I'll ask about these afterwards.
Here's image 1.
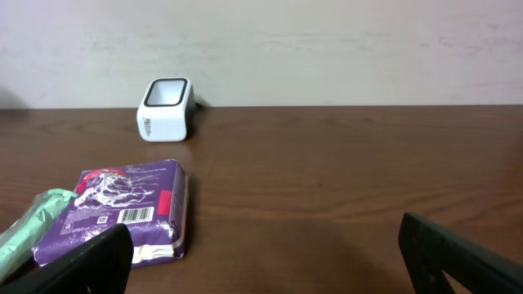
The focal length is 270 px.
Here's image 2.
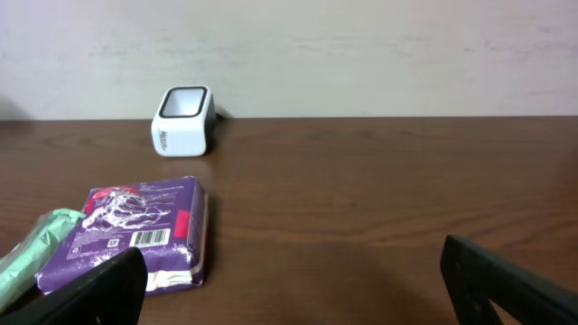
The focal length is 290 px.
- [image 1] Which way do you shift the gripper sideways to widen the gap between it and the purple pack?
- right
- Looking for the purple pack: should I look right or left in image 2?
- left
